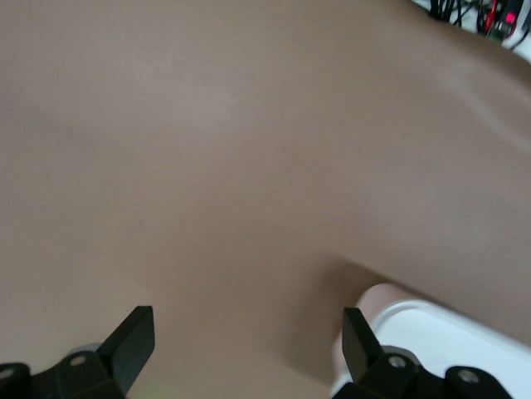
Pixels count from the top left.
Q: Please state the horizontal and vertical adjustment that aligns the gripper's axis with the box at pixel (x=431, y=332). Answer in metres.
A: right: 0.254 / down: 0.158
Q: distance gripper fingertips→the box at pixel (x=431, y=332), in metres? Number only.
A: 0.425
